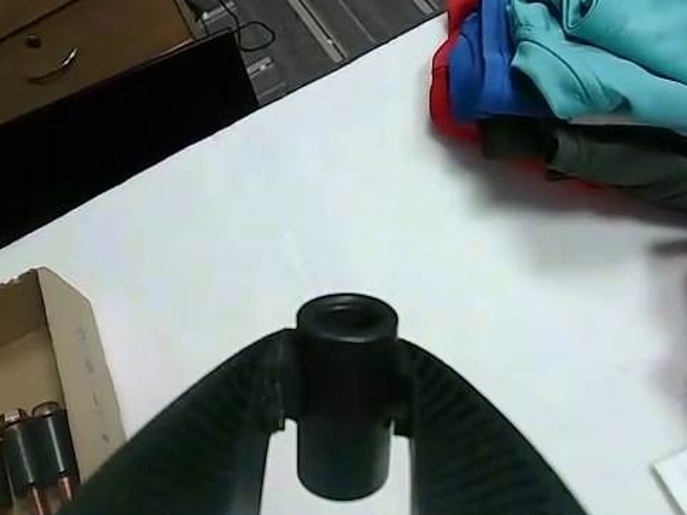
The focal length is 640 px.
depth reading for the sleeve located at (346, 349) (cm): 13
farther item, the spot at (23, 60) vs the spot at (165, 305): spot at (23, 60)
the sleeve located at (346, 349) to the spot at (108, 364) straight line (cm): 31
